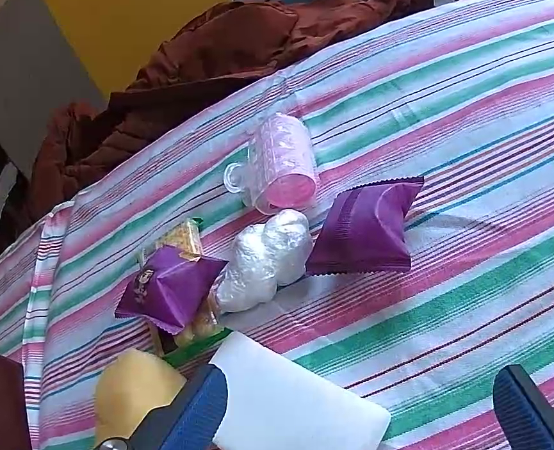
depth of the spot at pixel (373,95)
28.8 cm
Can you tell me whether the spot at pixel (505,345) or the spot at pixel (398,111) is closer to the camera?
The spot at pixel (505,345)
So how far away from us is the spot at pixel (408,349) in this picture?
17.2 cm
